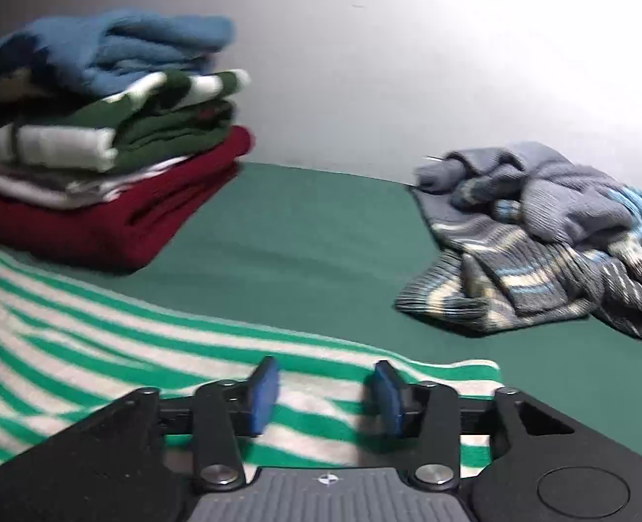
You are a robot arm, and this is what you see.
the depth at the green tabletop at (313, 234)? 280 mm.
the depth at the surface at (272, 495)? 49 mm.
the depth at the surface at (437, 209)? 320 mm.
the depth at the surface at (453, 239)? 264 mm.
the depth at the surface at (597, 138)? 296 mm.
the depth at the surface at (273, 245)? 264 mm.
